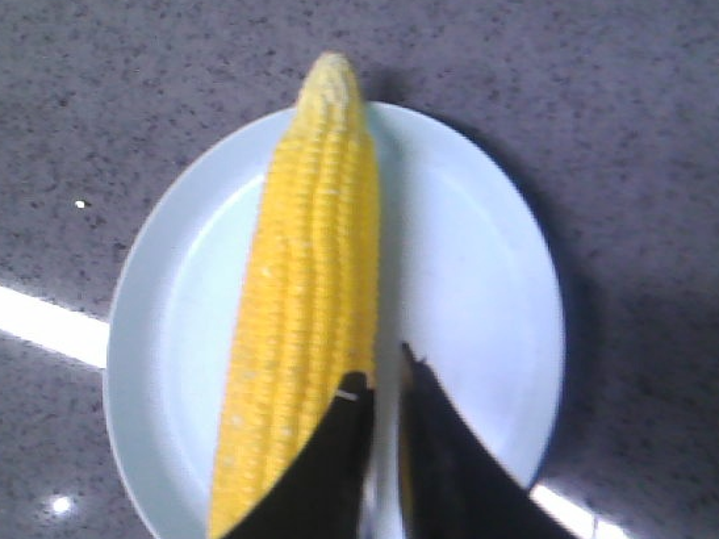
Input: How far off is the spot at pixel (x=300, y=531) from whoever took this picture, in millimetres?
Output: Around 70mm.
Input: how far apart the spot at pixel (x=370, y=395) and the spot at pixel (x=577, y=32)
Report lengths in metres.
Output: Around 0.153m.
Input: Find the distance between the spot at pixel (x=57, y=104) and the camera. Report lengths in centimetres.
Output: Around 33.8cm.
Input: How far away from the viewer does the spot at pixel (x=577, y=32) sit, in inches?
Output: Around 9.1in.
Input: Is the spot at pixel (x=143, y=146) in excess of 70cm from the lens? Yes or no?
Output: No.
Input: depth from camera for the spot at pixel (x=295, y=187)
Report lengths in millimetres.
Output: Around 218mm.
